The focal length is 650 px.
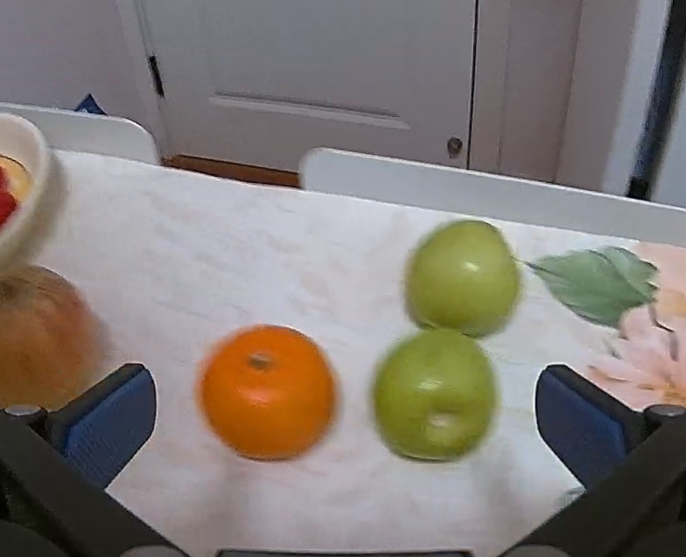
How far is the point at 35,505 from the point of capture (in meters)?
0.069

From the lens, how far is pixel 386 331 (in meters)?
0.324

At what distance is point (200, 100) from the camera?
153.0 cm

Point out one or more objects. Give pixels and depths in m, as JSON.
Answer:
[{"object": "floral cloth", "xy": [666, 327], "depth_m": 0.310}, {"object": "white bowl", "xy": [30, 148], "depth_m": 0.408}, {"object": "yellowish apple", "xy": [20, 340], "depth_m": 0.259}]

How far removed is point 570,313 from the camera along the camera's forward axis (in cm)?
32.3

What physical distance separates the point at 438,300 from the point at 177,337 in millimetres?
133

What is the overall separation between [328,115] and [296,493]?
126.3cm

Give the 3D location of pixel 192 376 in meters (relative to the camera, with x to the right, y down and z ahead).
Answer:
(-0.073, 0.048, 0.311)

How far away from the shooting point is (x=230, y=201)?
394 millimetres

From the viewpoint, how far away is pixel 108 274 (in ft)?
1.182

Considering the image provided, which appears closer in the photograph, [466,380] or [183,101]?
[466,380]

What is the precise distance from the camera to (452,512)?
0.841ft

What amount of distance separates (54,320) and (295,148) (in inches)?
51.97

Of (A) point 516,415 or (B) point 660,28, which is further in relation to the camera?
(B) point 660,28

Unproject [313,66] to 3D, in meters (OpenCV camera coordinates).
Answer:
(-0.063, -0.454, 1.359)

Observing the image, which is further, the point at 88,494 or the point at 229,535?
the point at 229,535

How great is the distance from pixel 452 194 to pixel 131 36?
4.310 feet

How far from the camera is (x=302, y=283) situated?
1.141 feet
